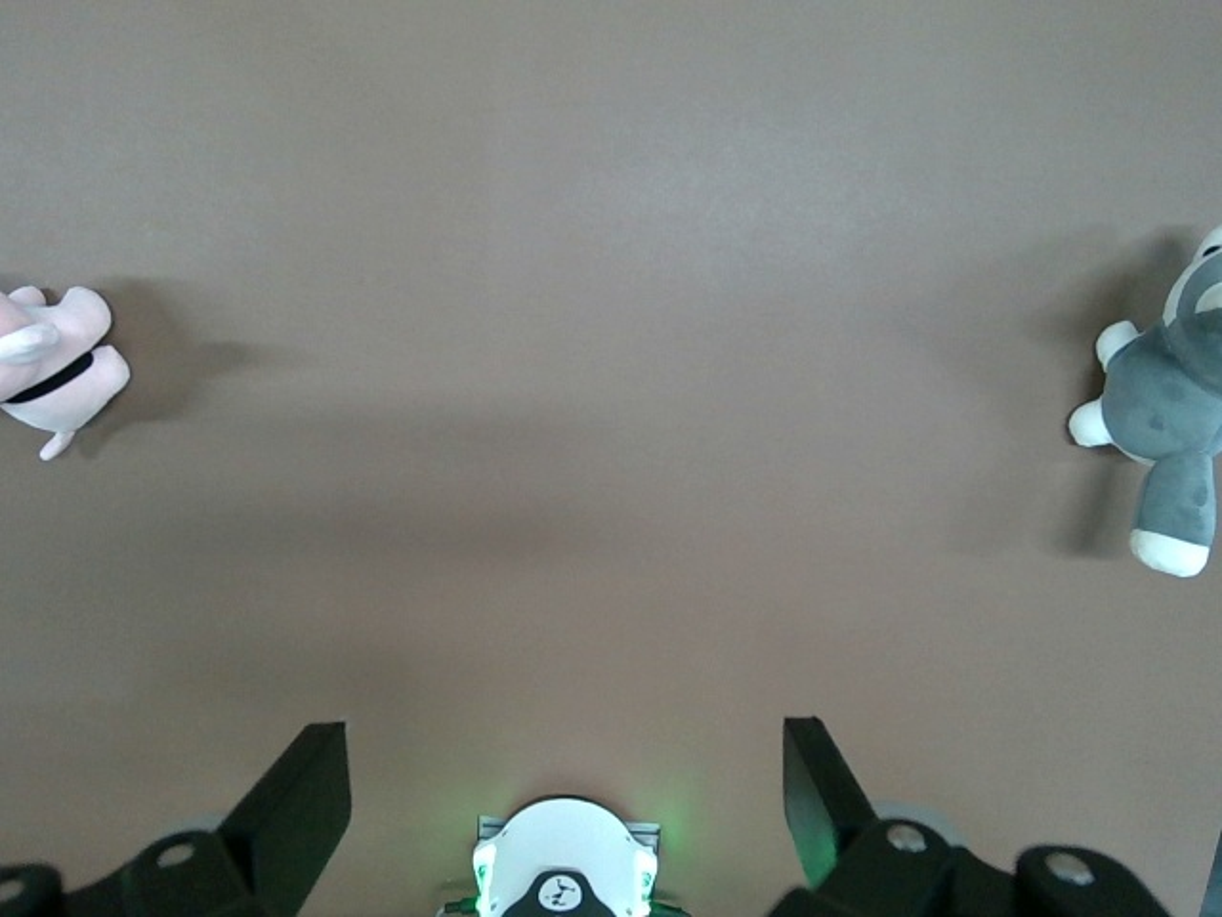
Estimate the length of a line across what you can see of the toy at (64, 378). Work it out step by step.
Actual size ≈ 13.1 cm
Endpoints: (64, 295), (64, 447)
Size in pixels = 447 - 295 = 152 px
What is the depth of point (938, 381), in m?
0.645
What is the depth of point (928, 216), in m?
0.612
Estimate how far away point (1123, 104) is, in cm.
59.1
